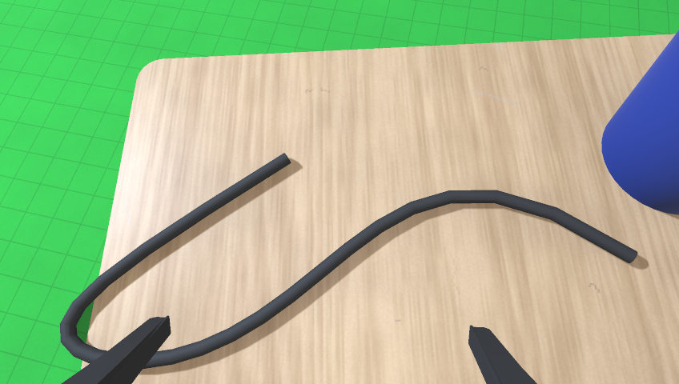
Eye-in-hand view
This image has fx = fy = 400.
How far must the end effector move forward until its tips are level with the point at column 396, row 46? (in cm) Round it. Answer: 11
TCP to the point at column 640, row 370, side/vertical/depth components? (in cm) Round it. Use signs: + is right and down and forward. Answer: +11, +3, +3
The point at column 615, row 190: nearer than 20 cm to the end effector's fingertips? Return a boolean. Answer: True
